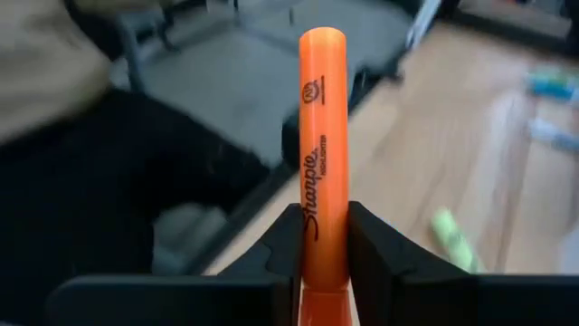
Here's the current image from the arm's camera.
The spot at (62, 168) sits 44.4 cm from the camera.
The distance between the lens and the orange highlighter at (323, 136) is 9.6 cm.
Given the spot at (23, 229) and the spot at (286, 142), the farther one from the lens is the spot at (23, 229).
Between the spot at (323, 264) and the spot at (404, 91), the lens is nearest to the spot at (323, 264).
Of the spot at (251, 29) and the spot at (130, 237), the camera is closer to the spot at (130, 237).
